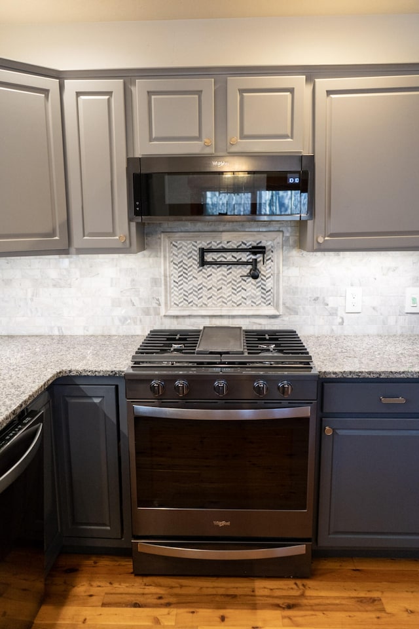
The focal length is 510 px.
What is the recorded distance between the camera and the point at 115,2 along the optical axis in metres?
2.29

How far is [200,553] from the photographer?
2213mm

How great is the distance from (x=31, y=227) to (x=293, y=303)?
1369 mm

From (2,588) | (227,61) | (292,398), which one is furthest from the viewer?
(227,61)

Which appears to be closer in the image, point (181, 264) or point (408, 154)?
point (408, 154)

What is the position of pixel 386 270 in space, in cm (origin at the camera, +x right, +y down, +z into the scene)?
(93, -23, 268)

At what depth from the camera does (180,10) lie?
7.85 ft

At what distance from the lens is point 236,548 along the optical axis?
7.29ft

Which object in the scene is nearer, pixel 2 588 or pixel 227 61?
pixel 2 588

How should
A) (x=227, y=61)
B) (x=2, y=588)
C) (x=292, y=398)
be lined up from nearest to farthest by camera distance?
(x=2, y=588), (x=292, y=398), (x=227, y=61)

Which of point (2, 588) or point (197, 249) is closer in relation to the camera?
point (2, 588)

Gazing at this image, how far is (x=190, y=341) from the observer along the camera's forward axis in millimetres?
2475

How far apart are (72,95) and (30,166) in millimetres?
370

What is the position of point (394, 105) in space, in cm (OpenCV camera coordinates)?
(82, -93, 227)

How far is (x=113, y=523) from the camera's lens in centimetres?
230

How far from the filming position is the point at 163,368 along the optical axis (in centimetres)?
213

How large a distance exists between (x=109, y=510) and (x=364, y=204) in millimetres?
1807

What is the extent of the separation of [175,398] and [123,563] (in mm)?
866

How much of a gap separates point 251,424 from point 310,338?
0.73 meters

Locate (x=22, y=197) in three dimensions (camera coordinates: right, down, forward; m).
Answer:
(-0.84, -0.53, 2.29)

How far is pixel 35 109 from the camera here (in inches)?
88.6

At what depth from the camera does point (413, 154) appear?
7.52 ft

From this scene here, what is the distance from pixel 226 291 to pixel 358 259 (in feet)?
2.33
